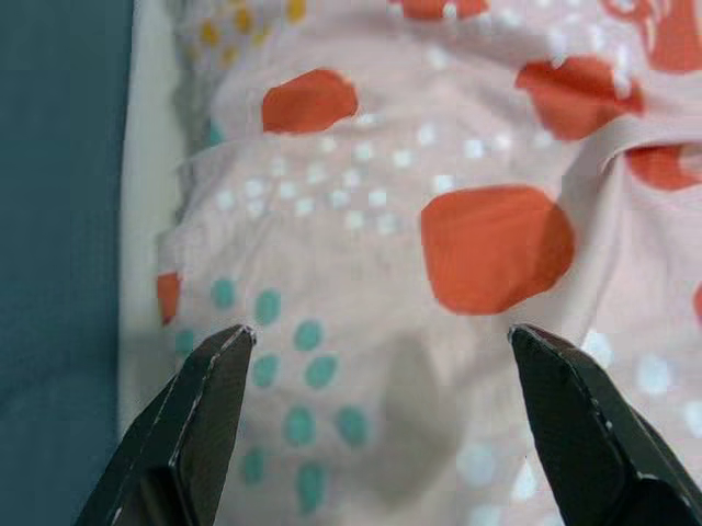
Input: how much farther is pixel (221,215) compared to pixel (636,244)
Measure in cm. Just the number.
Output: 3
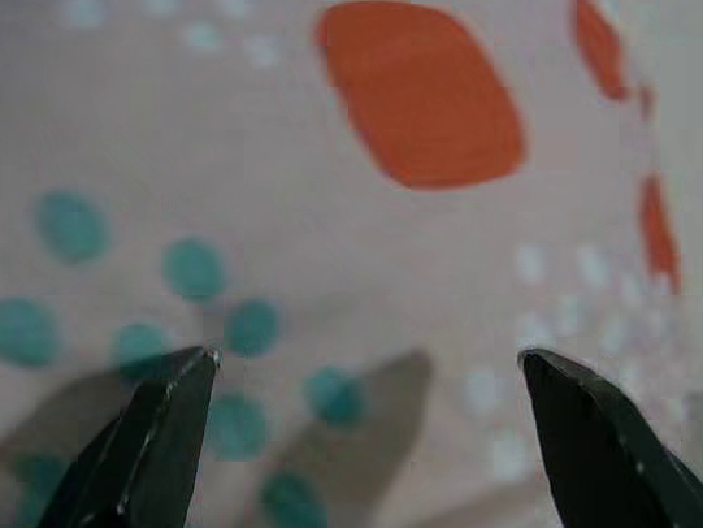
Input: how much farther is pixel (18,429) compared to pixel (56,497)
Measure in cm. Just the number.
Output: 3
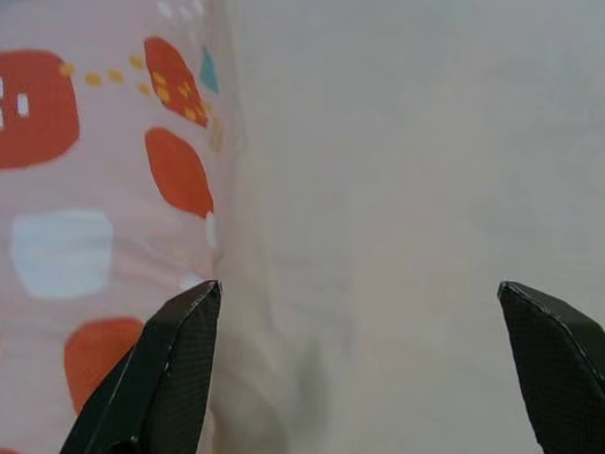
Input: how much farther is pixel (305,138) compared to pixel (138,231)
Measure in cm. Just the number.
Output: 16
